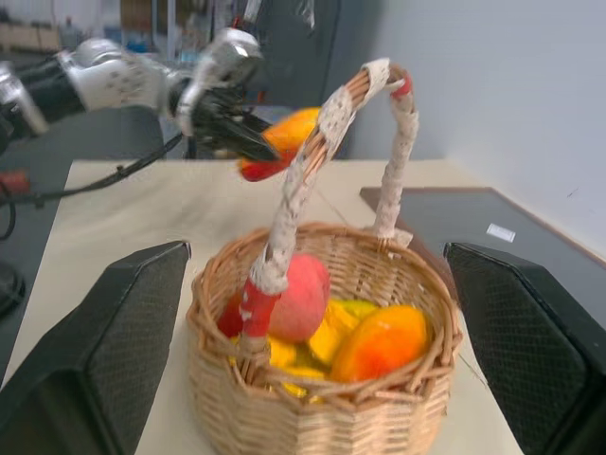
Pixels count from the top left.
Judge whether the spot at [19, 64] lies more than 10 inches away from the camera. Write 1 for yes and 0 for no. 1
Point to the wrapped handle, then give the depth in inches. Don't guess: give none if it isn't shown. [298, 194], 6.8 inches
